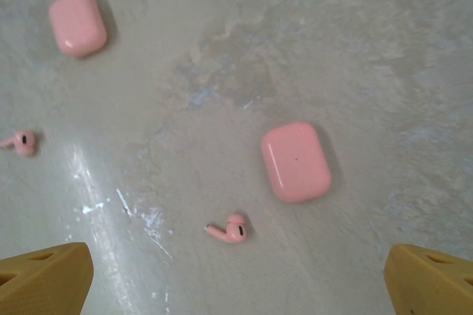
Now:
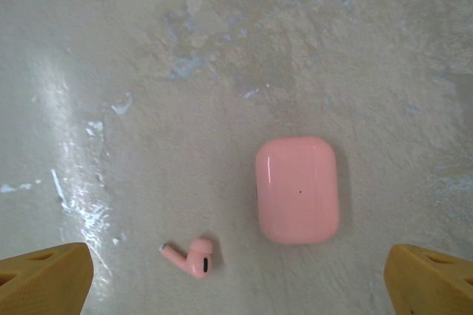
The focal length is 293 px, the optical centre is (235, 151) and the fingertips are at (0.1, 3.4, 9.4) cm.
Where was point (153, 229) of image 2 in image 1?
[197, 217]
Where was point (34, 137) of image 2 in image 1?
[101, 168]
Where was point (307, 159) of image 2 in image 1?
[296, 137]
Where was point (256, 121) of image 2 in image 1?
[256, 122]
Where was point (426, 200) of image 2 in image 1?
[395, 151]
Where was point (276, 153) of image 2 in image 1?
[274, 139]
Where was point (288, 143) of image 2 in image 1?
[280, 129]
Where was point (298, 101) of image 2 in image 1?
[282, 102]
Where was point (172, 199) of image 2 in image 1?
[206, 191]
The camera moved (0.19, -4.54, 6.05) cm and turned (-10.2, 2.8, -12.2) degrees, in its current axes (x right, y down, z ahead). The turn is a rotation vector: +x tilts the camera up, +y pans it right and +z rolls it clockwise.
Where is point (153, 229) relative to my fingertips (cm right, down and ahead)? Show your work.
Same point in image 1: (197, 217)
Lens distortion: small
Corrected for the turn = (197, 217) rotated by (10.2, -2.8, 12.2) degrees = (176, 154)
Disparity in y = 154 − 229 = -75 px
Pixels from centre = 154 − 151 = 3 px
Depth = (focal length × move down − pixels from centre × move ahead) ÷ disparity = (293 × (-4.54) − 3 × 6.05) ÷ (-75) = (-1330.22 − 18.15) ÷ (-75) = -1348.37 ÷ (-75) = 18.0 cm
Right of the camera = (x − centre x) × depth ÷ focal length = (153 − 235) × 18.0 ÷ 293 = -5.0 cm
Down from the camera = (y − centre y) × depth ÷ focal length = (229 − 151) × 18.0 ÷ 293 = 4.8 cm
Offset = (right, down, depth) − fingertips = (-5.0, 4.8, 18.0) − (0.1, 3.4, 9.4) = (-5.1, 1.4, 8.6) cm
Is that point where the fingertips would close? no
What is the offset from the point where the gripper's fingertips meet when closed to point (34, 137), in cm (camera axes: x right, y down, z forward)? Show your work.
Same point in image 1: (101, 168)
Lens distortion: small
Corrected for the turn = (101, 168) rotated by (10.2, -2.8, 12.2) degrees = (86, 84)
Disparity in y = 84 − 137 = -53 px
Pixels from centre = 84 − 151 = -67 px
Depth = (focal length × move down − pixels from centre × move ahead) ÷ disparity = (293 × (-4.54) − (-67) × 6.05) ÷ (-53) = (-1330.22 − (-405.35)) ÷ (-53) = -924.87 ÷ (-53) = 17.5 cm
Right of the camera ≈ -12.2 cm
Down from the camera ≈ -0.9 cm
Offset = (right, down, depth) − fingertips = (-12.2, -0.9, 17.5) − (0.1, 3.4, 9.4) = (-12.3, -4.3, 8.1) cm
Is that point where the fingertips would close? no
